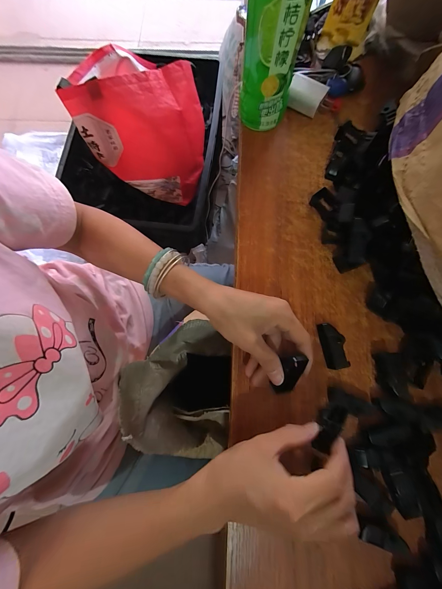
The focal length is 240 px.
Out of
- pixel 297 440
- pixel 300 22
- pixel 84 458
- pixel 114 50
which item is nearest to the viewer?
pixel 297 440

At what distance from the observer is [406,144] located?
0.245 metres

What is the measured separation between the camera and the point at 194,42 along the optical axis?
3.950 feet

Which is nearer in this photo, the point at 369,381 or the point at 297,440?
the point at 297,440

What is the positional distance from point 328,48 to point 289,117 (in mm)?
139

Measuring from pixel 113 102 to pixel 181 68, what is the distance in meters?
0.191

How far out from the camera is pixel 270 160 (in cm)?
33.4

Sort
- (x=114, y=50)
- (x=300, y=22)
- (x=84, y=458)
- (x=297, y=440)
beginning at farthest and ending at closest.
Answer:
(x=114, y=50) > (x=84, y=458) > (x=300, y=22) > (x=297, y=440)

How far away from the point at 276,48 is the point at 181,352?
0.426 metres

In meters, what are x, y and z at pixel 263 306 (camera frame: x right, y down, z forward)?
(0.039, 0.011, 0.222)

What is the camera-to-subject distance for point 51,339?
202 millimetres

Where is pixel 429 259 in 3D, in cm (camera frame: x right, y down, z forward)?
(18.8, -3.2, 21.7)

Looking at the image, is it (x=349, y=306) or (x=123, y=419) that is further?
(x=123, y=419)

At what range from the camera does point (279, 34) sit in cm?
23.4

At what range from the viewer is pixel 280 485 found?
175mm

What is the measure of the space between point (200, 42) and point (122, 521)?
1.746 m

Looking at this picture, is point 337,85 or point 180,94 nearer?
point 337,85

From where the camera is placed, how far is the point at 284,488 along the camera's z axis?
17.3cm

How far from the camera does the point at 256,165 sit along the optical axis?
1.090 ft

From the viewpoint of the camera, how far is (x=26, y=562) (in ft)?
0.684

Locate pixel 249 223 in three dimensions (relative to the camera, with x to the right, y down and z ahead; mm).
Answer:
(36, -91, 310)

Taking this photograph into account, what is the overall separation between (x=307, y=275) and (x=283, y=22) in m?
0.247

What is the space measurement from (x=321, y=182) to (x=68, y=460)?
0.500 meters
